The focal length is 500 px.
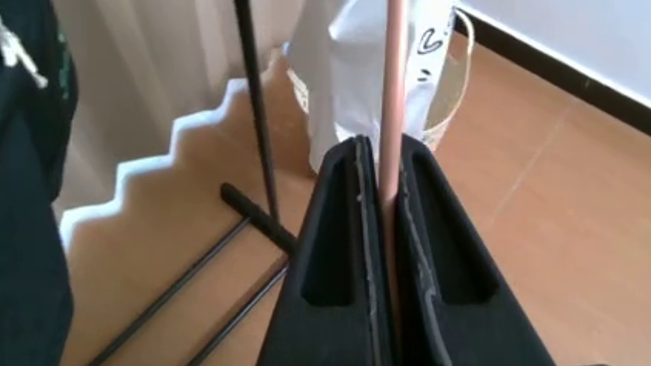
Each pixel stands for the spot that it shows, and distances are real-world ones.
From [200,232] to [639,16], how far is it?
4.031 ft

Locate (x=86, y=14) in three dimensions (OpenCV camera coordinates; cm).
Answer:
(-44.0, -31.1, 92.8)

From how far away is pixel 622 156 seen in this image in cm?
140.9

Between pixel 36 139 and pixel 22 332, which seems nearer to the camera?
pixel 22 332

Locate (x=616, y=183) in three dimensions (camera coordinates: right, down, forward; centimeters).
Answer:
(80.0, 0.2, 135.6)

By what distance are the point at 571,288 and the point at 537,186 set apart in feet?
0.95

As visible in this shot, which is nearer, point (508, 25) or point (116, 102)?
point (116, 102)

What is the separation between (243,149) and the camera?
1388mm

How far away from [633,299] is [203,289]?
3.342 feet

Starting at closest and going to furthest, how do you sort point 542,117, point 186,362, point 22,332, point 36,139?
point 22,332, point 36,139, point 186,362, point 542,117

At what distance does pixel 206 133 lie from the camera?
141.8cm

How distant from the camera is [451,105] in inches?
46.95

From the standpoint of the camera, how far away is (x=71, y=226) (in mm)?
1252

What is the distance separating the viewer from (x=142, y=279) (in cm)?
119.4

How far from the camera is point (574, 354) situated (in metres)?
1.11

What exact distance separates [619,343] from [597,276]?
0.16 m

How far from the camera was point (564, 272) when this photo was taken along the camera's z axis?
121.3 cm

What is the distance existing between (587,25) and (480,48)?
14.28 inches

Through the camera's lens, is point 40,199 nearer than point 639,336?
Yes

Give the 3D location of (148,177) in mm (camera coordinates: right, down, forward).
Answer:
(-468, -15, 1340)

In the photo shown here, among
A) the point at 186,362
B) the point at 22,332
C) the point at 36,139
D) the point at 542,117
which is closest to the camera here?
the point at 22,332

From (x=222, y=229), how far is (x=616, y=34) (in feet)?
3.77

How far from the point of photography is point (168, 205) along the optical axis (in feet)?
4.25
